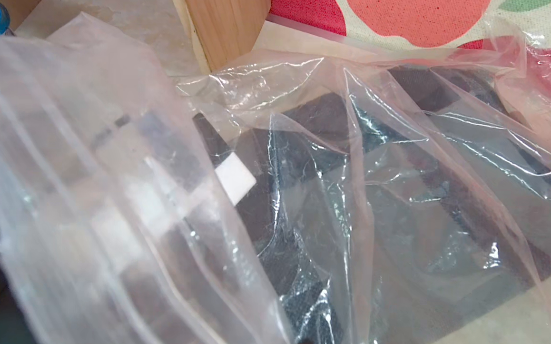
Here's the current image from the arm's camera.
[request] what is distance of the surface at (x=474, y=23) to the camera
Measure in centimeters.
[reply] 41.2 centimeters.
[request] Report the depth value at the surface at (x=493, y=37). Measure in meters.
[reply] Close to 0.406 meters.
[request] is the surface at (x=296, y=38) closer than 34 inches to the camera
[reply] yes
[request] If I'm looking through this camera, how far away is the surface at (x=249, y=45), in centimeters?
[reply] It's roughly 47.3 centimeters from the lens.
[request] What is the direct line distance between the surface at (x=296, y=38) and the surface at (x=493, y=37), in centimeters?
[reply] Somewhere around 26.5 centimeters.
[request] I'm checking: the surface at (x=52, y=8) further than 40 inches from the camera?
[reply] no
